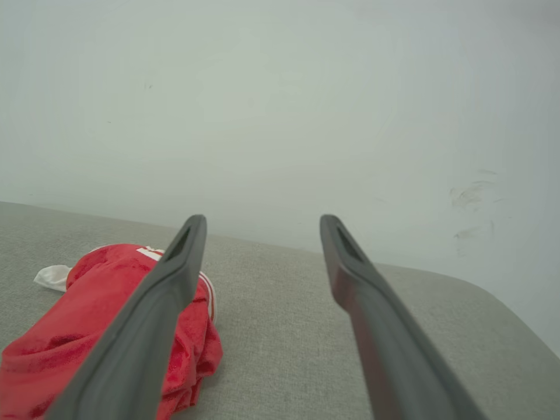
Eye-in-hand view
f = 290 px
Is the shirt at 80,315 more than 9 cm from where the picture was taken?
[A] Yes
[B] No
[A] Yes
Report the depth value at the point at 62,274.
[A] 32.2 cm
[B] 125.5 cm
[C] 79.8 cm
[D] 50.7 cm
[A] 32.2 cm
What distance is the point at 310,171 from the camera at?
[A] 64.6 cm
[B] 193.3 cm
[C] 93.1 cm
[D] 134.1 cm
[A] 64.6 cm
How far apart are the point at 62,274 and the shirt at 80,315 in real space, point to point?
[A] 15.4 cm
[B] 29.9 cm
[A] 15.4 cm
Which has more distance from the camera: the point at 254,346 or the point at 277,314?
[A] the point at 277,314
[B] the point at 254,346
[A] the point at 277,314
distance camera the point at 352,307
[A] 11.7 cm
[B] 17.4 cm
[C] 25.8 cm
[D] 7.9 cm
[D] 7.9 cm
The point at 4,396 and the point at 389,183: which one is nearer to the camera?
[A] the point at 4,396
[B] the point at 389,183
[A] the point at 4,396
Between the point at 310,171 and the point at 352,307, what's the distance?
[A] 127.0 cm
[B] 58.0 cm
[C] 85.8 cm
[B] 58.0 cm
